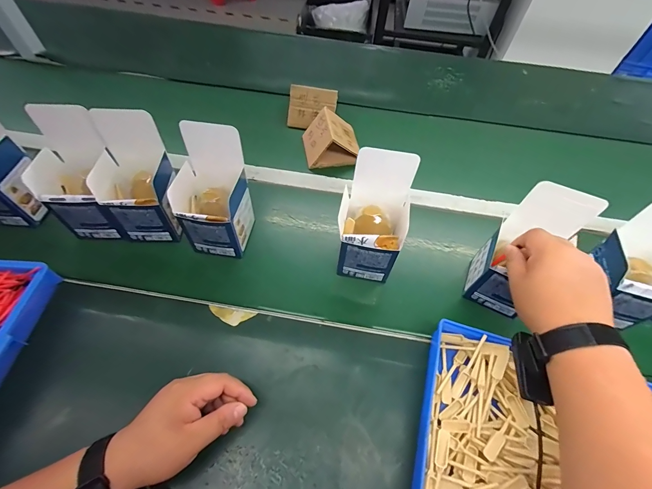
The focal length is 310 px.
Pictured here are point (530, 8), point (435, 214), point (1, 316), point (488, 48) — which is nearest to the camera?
point (1, 316)

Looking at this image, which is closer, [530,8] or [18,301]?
[18,301]

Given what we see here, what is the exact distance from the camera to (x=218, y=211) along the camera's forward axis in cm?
45.4

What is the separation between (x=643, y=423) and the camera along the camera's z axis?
23.1 centimetres

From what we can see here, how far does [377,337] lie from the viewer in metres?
0.445

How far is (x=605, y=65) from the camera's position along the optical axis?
1.820 m

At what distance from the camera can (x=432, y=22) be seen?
69.61 inches

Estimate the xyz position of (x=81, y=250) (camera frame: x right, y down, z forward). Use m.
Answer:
(-0.405, 0.011, 0.515)

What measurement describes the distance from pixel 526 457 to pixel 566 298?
173 mm

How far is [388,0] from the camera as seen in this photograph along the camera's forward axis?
1.810 meters

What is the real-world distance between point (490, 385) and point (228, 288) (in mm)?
394

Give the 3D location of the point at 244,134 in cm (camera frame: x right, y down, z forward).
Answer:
(-26.9, -36.3, 102.4)

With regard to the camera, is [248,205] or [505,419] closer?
[505,419]

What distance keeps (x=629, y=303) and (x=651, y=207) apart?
0.129 metres

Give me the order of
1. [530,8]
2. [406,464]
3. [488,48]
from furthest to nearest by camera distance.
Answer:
[488,48] → [530,8] → [406,464]

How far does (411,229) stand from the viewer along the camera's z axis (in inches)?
26.53

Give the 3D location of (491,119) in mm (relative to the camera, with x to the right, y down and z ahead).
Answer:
(417, -315, 781)

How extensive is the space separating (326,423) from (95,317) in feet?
1.196

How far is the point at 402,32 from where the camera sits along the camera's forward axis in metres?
1.990

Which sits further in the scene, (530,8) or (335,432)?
(530,8)

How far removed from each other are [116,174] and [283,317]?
333 mm

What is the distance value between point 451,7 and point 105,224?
2.066 m

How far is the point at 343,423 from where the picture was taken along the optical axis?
377mm
